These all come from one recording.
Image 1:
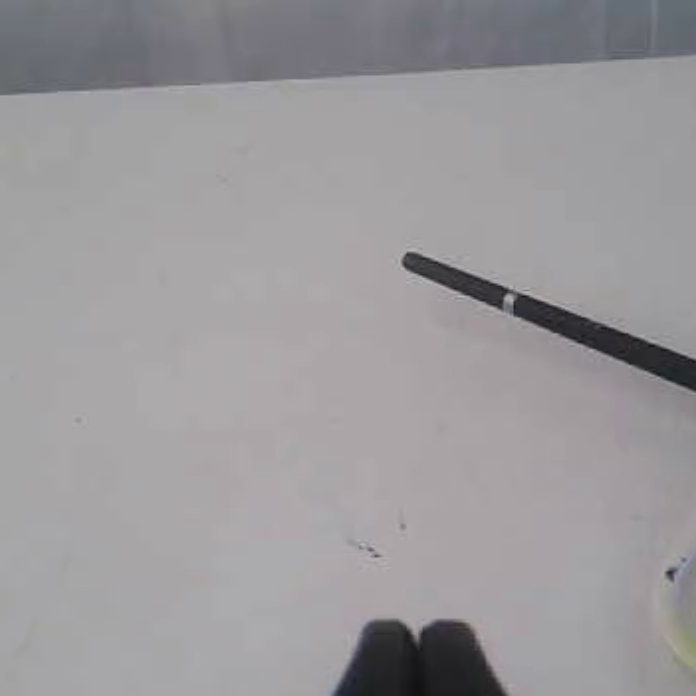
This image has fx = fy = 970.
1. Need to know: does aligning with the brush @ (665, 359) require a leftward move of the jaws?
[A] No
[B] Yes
[A]
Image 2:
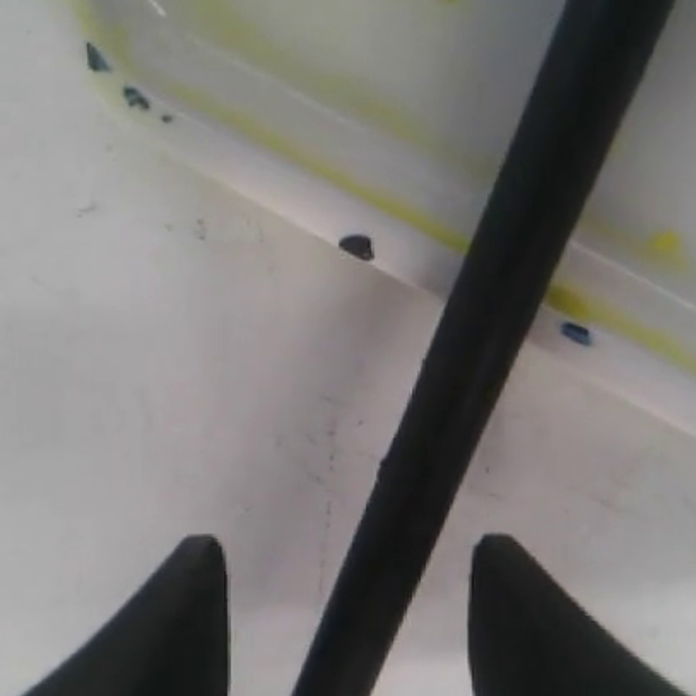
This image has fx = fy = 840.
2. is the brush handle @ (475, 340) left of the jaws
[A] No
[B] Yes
[A]
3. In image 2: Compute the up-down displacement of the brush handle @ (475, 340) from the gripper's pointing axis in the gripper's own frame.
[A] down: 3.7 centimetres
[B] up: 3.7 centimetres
[B]
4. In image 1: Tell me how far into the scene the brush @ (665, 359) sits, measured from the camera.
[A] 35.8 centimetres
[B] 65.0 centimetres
[A]
